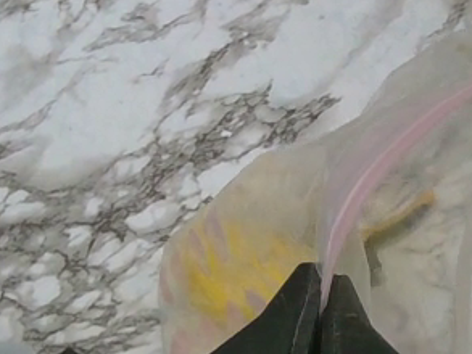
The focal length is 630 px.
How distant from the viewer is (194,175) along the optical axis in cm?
48.6

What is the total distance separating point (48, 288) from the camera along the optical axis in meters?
0.47

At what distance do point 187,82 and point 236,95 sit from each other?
0.04 metres

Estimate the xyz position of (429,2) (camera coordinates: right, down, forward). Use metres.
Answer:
(0.161, -0.146, 0.514)

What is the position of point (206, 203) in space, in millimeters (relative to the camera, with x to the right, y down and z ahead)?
(-19, 19, 460)

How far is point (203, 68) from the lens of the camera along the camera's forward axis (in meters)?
0.53

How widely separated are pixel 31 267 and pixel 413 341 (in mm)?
276

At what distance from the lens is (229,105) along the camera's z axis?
0.51 meters

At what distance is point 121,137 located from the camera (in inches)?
20.26

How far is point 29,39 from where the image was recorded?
1.900ft

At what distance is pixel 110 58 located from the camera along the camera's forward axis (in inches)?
21.76

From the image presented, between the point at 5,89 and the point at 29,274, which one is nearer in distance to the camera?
the point at 29,274

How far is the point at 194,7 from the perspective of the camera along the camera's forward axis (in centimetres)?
56.0

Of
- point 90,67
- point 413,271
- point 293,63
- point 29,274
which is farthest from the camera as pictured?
point 90,67

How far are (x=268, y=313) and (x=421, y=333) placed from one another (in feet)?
1.08

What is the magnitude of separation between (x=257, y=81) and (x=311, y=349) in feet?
1.41

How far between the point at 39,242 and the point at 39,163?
0.07m

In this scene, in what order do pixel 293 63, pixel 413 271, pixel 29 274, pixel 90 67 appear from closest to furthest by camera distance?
1. pixel 413 271
2. pixel 29 274
3. pixel 293 63
4. pixel 90 67

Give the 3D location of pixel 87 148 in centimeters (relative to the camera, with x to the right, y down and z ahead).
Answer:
(-11.2, -2.1, 51.6)

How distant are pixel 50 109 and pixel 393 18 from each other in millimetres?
288

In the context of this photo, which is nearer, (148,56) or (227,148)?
(227,148)

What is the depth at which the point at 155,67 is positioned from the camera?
539 millimetres
